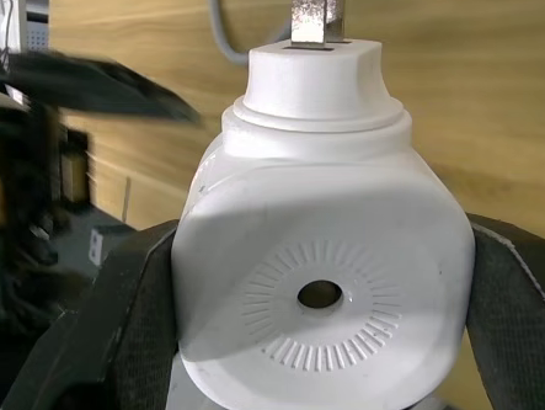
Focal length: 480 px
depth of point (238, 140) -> Roughly 8.6 centimeters.
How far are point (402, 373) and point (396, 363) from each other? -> They're about 0.2 centimeters apart.
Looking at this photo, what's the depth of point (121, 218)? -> Somewhere near 49.7 centimeters.
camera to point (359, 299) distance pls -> Depth: 9.0 centimeters.
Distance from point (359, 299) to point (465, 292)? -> Looks like 1.9 centimeters.
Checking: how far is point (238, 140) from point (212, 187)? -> My estimate is 1.0 centimeters.
